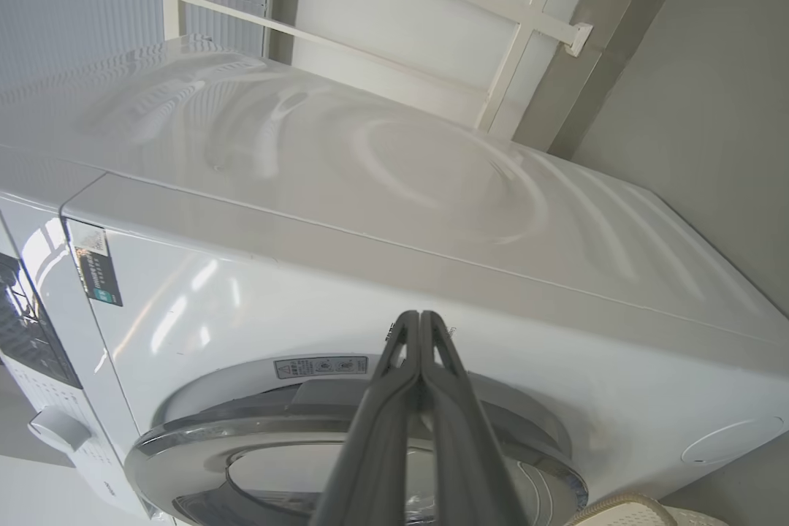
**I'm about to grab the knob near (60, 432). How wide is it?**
roughly 35 millimetres

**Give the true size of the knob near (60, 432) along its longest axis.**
roughly 53 millimetres

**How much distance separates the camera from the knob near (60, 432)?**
roughly 349 millimetres

